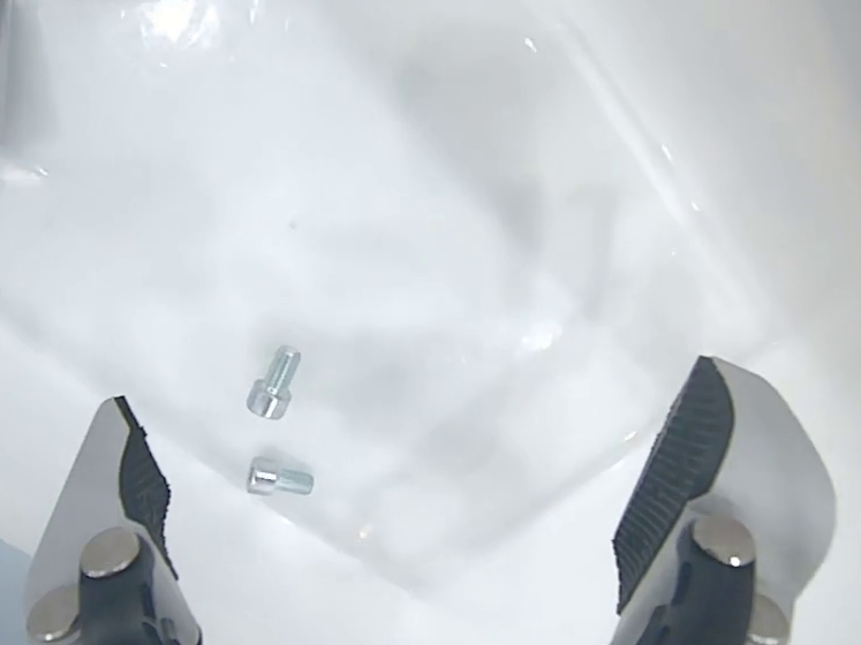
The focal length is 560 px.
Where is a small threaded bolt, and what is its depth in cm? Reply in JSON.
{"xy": [269, 476], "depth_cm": 20.0}
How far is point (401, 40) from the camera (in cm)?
13.8
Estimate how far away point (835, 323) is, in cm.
18.0
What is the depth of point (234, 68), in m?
0.139
